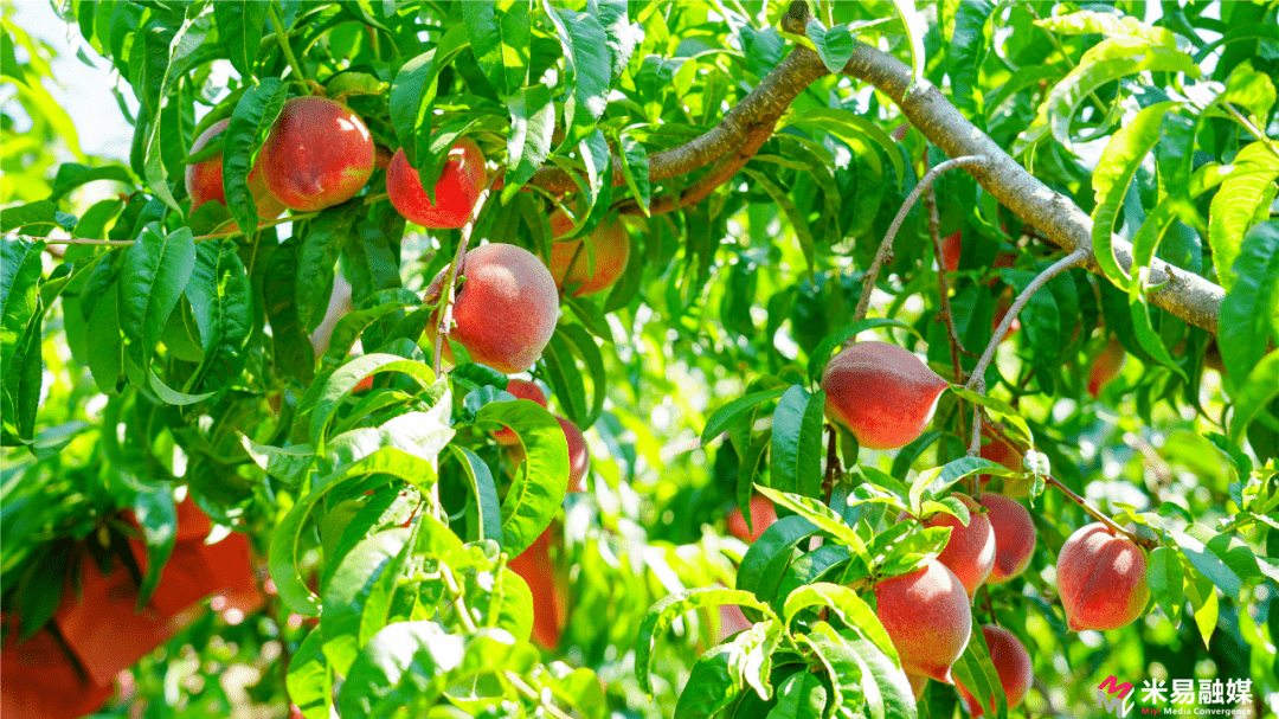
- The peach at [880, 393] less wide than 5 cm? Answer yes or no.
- No
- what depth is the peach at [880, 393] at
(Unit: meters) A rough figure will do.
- 0.82 m
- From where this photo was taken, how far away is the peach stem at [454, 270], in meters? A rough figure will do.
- 0.76 m
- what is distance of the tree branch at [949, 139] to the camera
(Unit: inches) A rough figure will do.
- 34 in
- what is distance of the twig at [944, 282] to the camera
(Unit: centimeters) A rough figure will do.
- 90 cm
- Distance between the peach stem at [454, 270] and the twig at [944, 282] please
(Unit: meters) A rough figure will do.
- 0.33 m
